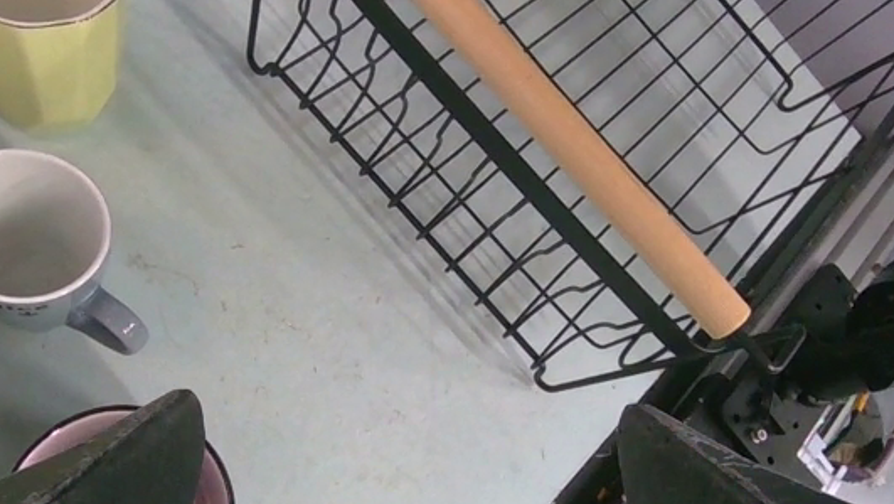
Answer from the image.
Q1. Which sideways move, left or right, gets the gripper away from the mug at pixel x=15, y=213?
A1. right

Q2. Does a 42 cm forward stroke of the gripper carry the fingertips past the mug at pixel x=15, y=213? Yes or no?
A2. yes

